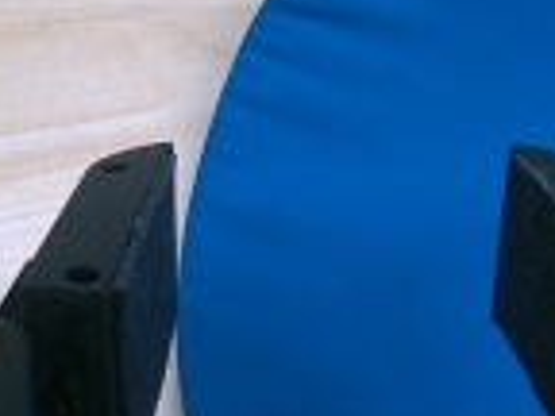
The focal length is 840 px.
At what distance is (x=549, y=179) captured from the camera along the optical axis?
0.097 m

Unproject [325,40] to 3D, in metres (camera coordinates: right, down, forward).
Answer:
(0.010, -0.035, 0.175)

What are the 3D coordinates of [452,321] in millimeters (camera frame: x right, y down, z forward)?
(31, 20, 147)

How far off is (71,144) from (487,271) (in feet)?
0.280

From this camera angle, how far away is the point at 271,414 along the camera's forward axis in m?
0.138

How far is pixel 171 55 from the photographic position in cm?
18.5

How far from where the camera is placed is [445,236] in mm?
159

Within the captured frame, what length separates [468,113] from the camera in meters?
0.172

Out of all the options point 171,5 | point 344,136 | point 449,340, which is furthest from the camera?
point 171,5

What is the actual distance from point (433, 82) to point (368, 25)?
0.018 m

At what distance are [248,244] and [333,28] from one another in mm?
52

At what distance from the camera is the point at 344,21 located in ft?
0.578

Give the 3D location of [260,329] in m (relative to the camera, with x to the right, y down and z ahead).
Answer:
(-0.003, 0.021, 0.144)

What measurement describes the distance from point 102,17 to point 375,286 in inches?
3.53

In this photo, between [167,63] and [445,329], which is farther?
[167,63]

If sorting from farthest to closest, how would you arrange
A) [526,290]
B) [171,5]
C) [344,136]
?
1. [171,5]
2. [344,136]
3. [526,290]

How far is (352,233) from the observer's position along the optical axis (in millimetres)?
158

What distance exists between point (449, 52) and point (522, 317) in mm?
87

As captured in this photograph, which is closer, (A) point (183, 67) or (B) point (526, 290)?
(B) point (526, 290)

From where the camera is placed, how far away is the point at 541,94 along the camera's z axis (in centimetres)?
17.6

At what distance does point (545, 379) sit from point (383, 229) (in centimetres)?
6.6

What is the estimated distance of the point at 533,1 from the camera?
18.0cm
